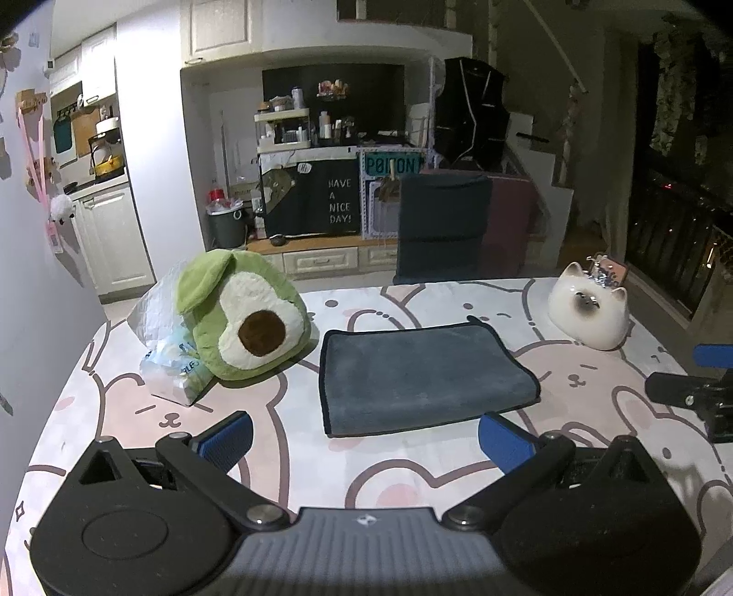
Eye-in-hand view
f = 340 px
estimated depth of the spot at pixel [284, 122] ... 1.8 m
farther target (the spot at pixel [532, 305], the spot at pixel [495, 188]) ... the spot at pixel [495, 188]
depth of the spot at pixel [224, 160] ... 2.1 m
